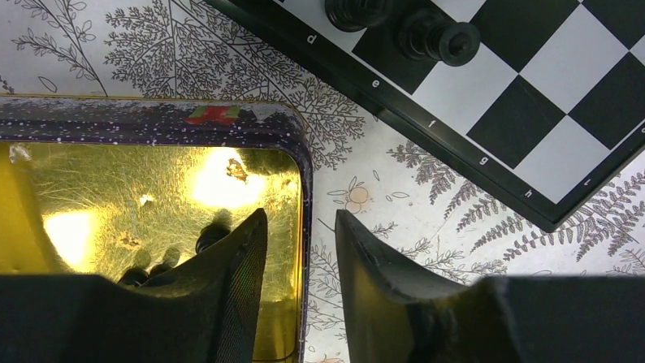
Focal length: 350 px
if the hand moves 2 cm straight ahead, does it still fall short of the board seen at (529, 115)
Yes

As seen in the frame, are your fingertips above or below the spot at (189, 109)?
Below

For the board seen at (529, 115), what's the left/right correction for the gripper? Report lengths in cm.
Right: 9.9 cm

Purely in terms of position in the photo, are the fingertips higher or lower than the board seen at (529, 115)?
Lower

